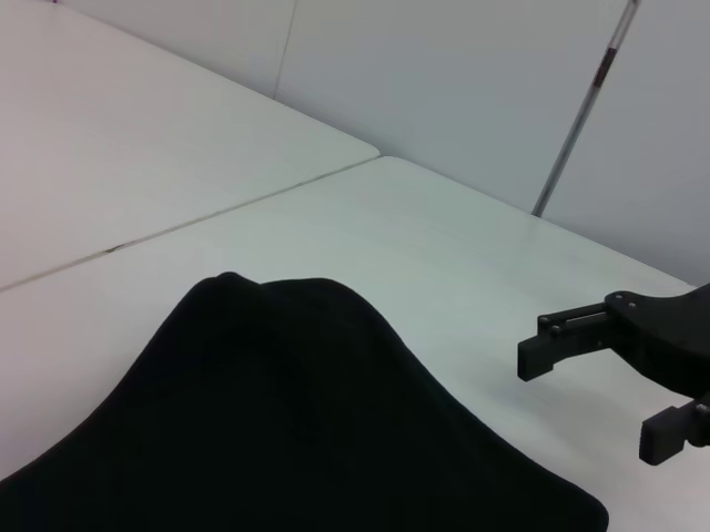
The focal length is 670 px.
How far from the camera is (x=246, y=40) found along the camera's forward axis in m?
0.888

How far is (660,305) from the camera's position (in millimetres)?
358

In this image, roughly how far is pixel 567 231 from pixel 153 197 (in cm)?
47.4

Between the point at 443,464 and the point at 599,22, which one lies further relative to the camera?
the point at 599,22

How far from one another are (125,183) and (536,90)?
1.482 ft

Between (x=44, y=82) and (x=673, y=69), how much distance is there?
63.4 centimetres

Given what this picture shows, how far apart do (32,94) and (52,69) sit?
0.095 meters

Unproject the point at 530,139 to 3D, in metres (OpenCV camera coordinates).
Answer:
(0.207, -0.148, 0.767)

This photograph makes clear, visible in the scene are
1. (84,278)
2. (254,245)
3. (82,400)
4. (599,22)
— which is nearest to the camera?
(82,400)

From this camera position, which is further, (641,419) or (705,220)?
(705,220)

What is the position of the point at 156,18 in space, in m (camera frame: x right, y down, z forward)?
(-0.262, -0.347, 0.939)

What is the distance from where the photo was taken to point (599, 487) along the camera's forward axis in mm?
388

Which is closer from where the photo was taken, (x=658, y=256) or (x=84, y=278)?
(x=84, y=278)

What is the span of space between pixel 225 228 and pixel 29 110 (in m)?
0.238

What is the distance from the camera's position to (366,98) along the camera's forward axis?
837 millimetres

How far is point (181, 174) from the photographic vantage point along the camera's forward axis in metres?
0.597

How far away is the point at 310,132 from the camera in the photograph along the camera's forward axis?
0.811 meters

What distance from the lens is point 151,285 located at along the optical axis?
43.3 centimetres

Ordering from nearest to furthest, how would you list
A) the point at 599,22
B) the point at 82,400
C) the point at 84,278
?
the point at 82,400 → the point at 84,278 → the point at 599,22

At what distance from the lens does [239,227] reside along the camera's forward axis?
21.30 inches

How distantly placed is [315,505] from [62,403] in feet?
0.426

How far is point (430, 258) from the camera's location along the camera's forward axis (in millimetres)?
599

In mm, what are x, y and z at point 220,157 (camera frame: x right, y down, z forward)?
(-123, -109, 658)
